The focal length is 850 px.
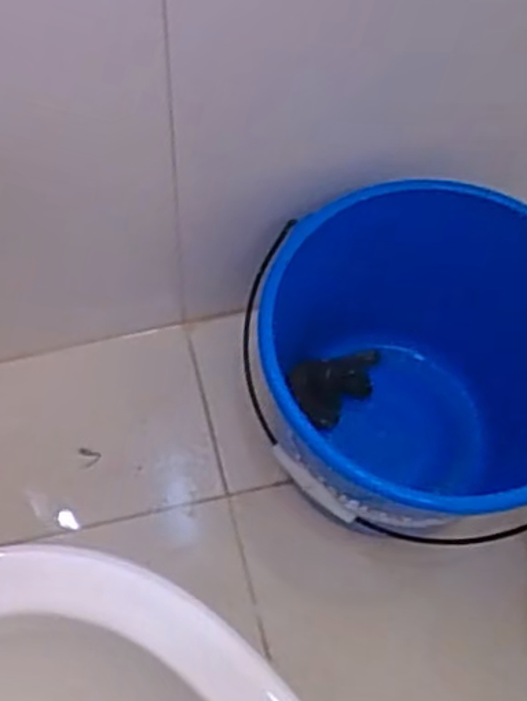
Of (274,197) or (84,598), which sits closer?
(84,598)

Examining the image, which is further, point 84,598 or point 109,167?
point 109,167

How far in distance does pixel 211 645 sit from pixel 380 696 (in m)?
0.434

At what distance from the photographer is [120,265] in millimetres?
788

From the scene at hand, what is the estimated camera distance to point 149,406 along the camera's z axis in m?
0.847

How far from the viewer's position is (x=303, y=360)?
859mm

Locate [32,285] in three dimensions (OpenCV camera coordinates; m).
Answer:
(-0.219, -0.062, 0.785)

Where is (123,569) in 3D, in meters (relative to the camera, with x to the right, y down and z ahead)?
(-0.072, 0.112, 0.430)

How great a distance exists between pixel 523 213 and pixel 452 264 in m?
0.084

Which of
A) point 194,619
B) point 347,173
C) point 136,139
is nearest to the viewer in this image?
point 194,619

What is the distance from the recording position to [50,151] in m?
0.658

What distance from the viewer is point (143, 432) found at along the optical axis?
84.1cm

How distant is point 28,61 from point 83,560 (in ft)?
1.125

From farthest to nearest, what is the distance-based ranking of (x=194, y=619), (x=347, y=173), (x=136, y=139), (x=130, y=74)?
(x=347, y=173), (x=136, y=139), (x=130, y=74), (x=194, y=619)

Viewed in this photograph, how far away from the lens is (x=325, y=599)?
82.0 centimetres

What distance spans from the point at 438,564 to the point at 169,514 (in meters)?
0.254

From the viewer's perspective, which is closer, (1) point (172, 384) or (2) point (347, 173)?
(2) point (347, 173)

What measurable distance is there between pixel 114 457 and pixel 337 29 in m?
0.446

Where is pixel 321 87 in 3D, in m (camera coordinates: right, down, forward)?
(0.044, -0.206, 0.674)

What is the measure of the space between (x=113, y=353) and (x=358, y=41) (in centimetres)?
38.9

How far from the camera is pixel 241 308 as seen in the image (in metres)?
0.907

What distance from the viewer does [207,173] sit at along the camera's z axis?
0.723m

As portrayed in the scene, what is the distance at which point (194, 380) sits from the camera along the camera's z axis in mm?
852
